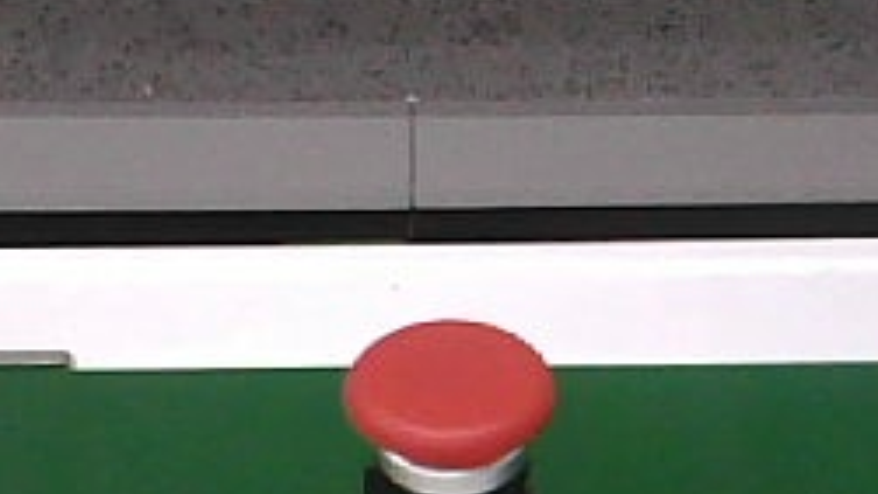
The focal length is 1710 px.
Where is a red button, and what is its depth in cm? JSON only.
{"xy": [445, 394], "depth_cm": 31.3}
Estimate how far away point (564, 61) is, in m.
0.547
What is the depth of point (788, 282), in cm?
58.4
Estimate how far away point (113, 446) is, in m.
0.407
